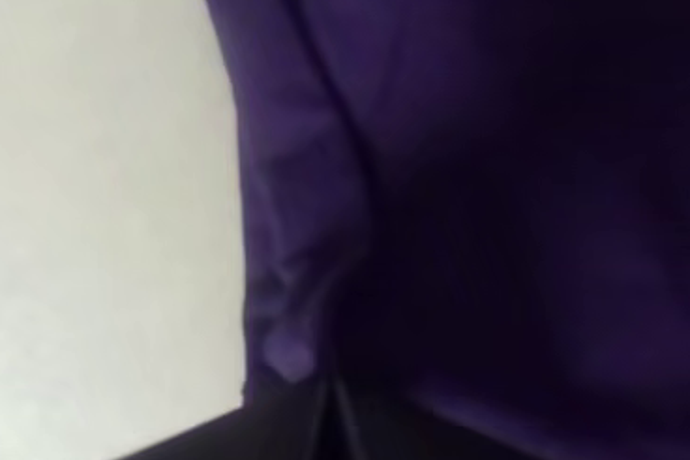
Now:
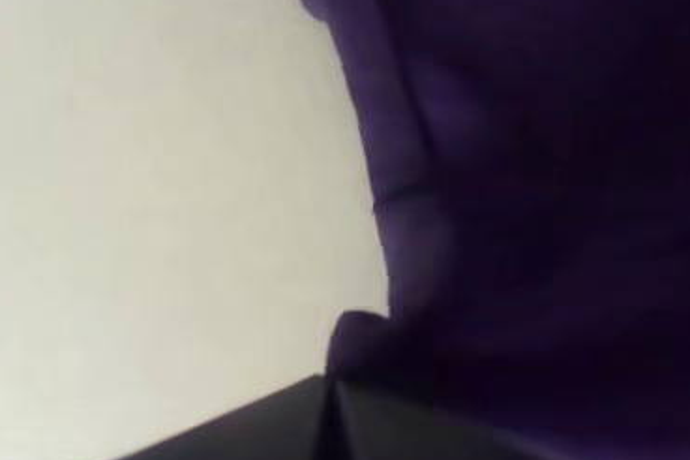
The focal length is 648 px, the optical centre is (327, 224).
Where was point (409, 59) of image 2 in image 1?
out of view
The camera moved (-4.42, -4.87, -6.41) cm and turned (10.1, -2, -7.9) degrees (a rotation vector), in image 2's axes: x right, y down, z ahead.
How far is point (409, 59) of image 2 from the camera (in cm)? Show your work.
Same point in image 1: out of view, so can't triangulate
Depth ≈ 26.7 cm
